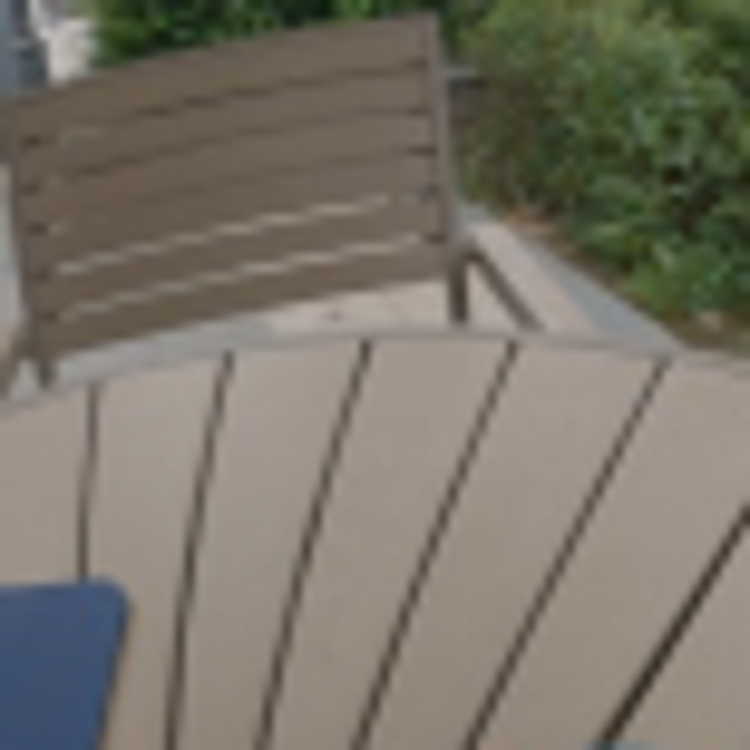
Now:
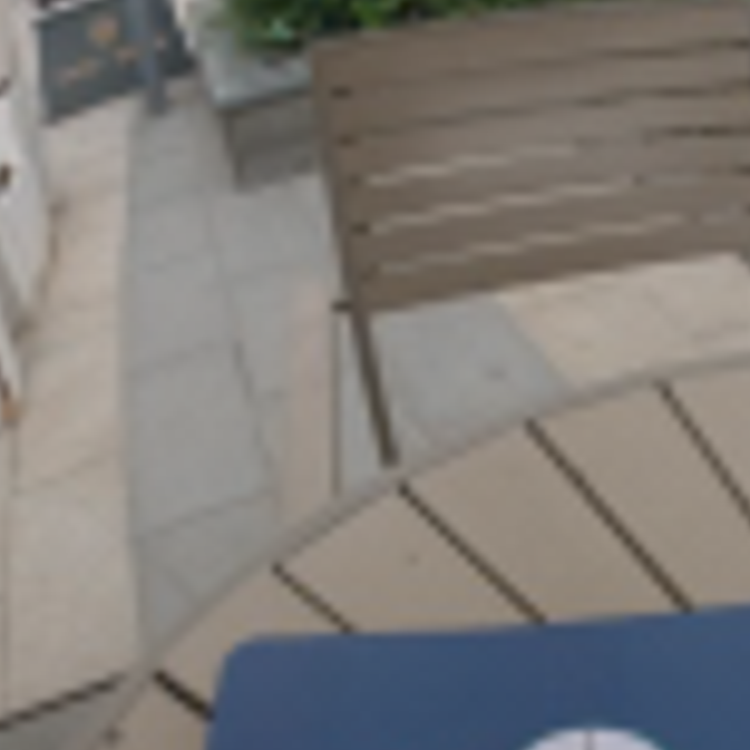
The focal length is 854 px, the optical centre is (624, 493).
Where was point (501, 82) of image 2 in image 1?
[176, 121]
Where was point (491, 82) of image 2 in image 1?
[166, 121]
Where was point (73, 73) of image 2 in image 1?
out of view
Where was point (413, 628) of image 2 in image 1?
out of view
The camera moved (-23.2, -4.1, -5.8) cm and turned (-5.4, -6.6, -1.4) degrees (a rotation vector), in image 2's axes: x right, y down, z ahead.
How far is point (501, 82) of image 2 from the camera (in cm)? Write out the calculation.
Same point in image 1: (176, 121)
Lens distortion: too large to triangulate
Depth: about 76.8 cm
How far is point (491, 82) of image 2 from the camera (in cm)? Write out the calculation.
Same point in image 1: (166, 121)
Lens distortion: too large to triangulate
Depth: about 76.5 cm
